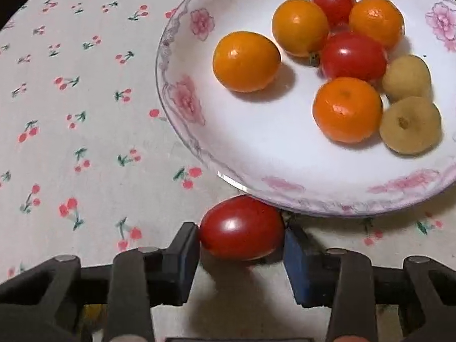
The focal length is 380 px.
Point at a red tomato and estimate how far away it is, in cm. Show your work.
Position in the image: (242, 228)
Edges: (241, 195), (241, 260)
Span in pixels = 260 - 195 = 65 px
Real span ≈ 2.5 cm
Distance from the camera = focal length × real span / span in pixels = 380 × 2.5 / 65 = 14.6 cm
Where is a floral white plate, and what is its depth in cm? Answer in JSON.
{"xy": [262, 141], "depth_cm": 19.5}
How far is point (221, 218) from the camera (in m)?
0.140
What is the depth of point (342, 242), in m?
0.172
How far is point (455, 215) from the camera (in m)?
0.169
